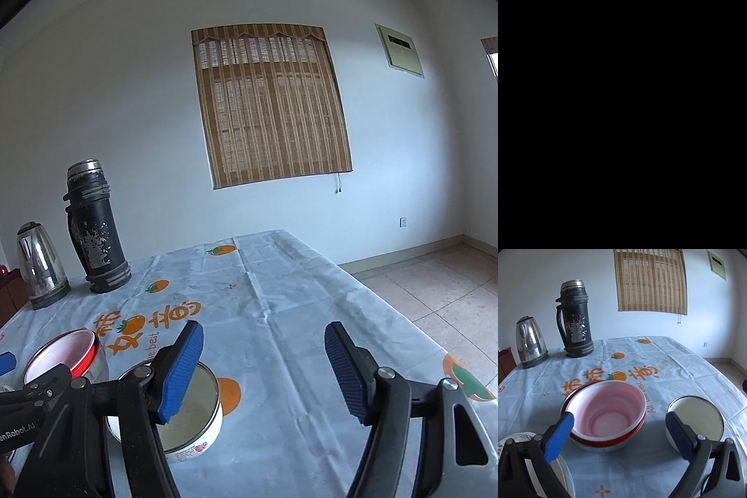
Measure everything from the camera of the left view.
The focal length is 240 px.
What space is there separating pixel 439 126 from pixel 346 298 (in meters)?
2.944

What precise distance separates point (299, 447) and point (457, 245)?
11.165ft

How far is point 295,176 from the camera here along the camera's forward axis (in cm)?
184.0

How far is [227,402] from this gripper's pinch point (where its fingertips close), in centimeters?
12.8

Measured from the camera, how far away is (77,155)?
4.988ft

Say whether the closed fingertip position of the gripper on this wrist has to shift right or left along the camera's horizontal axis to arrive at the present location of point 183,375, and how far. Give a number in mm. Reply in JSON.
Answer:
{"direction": "left", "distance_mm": 37}

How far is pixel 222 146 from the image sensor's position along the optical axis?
172.3cm

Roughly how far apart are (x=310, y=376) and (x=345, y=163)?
2005 mm

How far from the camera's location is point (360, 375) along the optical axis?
0.224 feet

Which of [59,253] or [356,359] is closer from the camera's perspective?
[356,359]

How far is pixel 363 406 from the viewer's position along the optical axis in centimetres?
5.8

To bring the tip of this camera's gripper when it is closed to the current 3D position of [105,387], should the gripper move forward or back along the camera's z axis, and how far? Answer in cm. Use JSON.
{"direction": "back", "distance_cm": 6.0}

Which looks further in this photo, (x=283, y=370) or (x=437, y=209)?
(x=437, y=209)

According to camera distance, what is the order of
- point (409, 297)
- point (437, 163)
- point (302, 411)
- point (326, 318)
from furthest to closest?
point (437, 163)
point (409, 297)
point (326, 318)
point (302, 411)

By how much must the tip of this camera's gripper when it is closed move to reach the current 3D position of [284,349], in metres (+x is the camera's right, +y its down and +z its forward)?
(0.032, 0.073, 0.131)

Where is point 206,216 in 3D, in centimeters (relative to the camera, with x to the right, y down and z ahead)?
(-33.6, -25.3, 182.5)

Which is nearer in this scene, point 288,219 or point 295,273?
point 295,273

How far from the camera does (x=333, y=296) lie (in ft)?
1.119

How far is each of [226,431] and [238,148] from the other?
184.9cm

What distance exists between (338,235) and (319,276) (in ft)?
5.683

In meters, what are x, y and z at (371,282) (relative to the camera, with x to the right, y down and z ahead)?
(1.083, 0.286, 1.867)

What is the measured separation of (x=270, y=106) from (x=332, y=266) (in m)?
1.711

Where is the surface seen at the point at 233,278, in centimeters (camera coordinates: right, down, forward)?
(-3.2, 5.9, 47.6)

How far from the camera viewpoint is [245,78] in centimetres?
157.1

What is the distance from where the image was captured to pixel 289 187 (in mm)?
1845

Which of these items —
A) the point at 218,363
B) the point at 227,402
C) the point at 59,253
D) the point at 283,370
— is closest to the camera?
the point at 227,402

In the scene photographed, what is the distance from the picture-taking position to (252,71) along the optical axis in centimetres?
155.6
